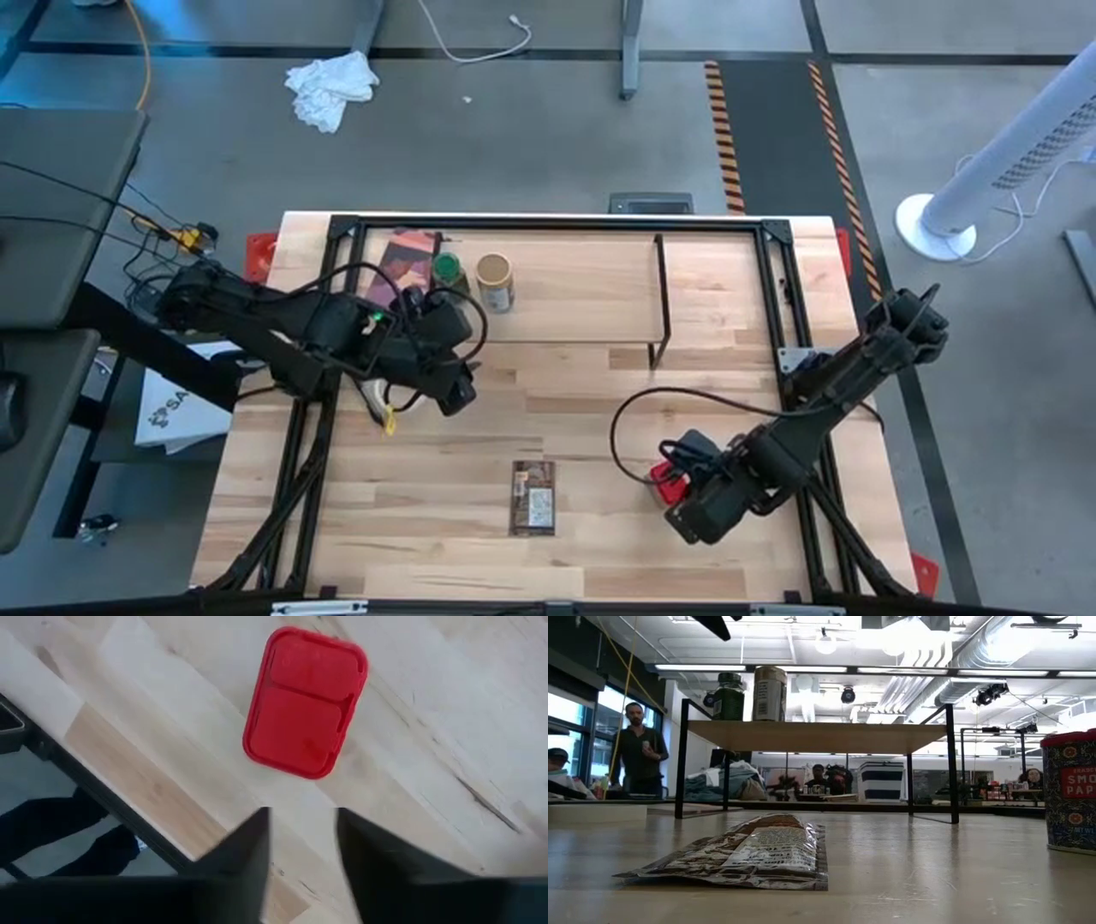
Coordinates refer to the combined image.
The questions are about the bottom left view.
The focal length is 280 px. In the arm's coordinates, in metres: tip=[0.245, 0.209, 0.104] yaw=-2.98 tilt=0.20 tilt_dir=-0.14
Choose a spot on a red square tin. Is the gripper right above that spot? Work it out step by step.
Red square tin: at (306, 701)
Spot straight below the gripper: (321, 751)
Error right in the picture: about -0.005 m
Error up in the picture: about 0.042 m
Picture right, in the arm's axes = (cos(yaw), sin(yaw)) = (cos(-2.98), sin(-2.98)) = (-0.987, -0.161)
Picture up, in the arm's axes = (-sin(yaw), cos(yaw)) = (0.161, -0.987)
Move = error right * picture right + error up * picture up = -0.005 * (-0.987, -0.161) + 0.042 * (0.161, -0.987) = (0.012, -0.041) m
Target = tip + move = (0.245, 0.209) + (0.012, -0.041) = (0.257, 0.168) m
Length of the move = sqrt(0.012^2 + (-0.041)^2) = 0.043 m
Lined up (within 0.02 m)? 0.043 >= 0.02, so no
